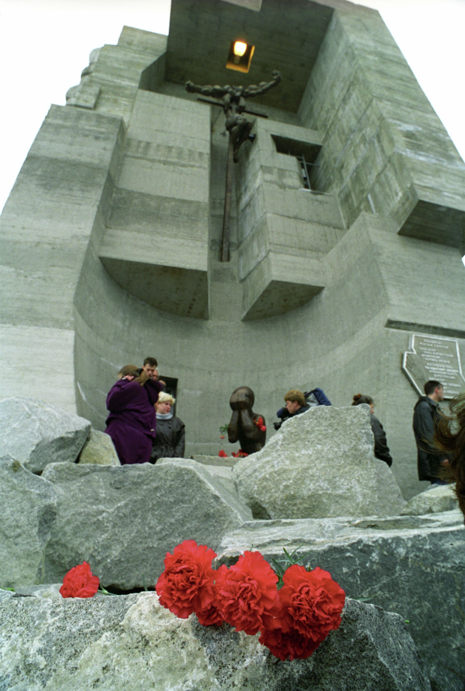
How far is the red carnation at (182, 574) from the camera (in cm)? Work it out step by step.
Endpoints: (185, 540), (185, 618)
Real span ≈ 23.7 cm
Span in the image = 618 − 540 = 78 px
Focal length ≈ 450 px
Depth = focal length × real span ÷ span in the image = 450 × 23.7 ÷ 78 = 136.7 cm
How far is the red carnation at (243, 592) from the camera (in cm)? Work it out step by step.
Endpoints: (248, 551), (248, 634)
Real span ≈ 22.9 cm
Span in the image = 634 − 551 = 83 px
Depth = focal length × real span ÷ span in the image = 450 × 22.9 ÷ 83 = 124.2 cm
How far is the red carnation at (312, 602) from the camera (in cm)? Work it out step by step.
Endpoints: (316, 567), (315, 641)
Real span ≈ 20.0 cm
Span in the image = √((316 − 315)² + (641 − 567)²) = 74 px
Depth = focal length × real span ÷ span in the image = 450 × 20.0 ÷ 74 = 121.6 cm
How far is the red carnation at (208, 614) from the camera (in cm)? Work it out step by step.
Endpoints: (206, 607), (218, 625)
Real span ≈ 6.7 cm
Span in the image = √((218 − 206)² + (625 − 607)²) = 22 px
Depth = focal length × real span ÷ span in the image = 450 × 6.7 ÷ 22 = 137.0 cm
